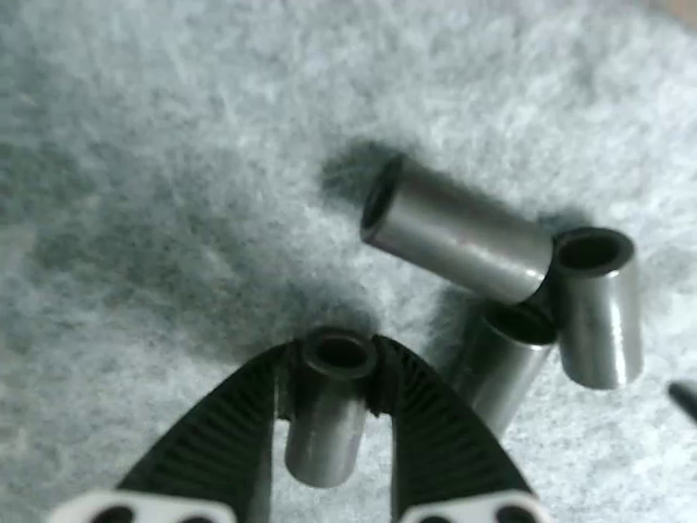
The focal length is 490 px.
From the lens, the spot at pixel (381,240) is about 91 mm away.
The distance between the camera and the upright sleeve seen at (323,437) comes out to 109 mm.
Of the spot at pixel (323,211) and the spot at pixel (536,474), the more distant from the viewpoint is the spot at pixel (536,474).
